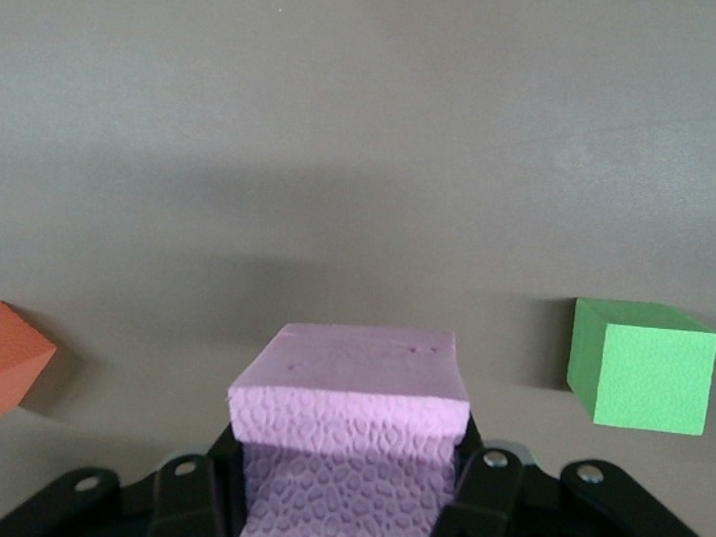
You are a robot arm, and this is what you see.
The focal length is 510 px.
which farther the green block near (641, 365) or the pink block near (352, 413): green block
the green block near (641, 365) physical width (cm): 8
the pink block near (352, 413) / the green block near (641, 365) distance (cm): 23
